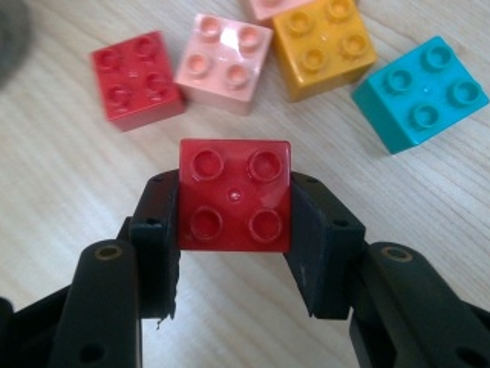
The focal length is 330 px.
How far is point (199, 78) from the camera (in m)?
0.133
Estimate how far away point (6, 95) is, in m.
0.164
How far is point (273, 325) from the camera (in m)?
0.139
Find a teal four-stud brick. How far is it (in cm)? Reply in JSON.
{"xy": [421, 94], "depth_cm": 12.4}
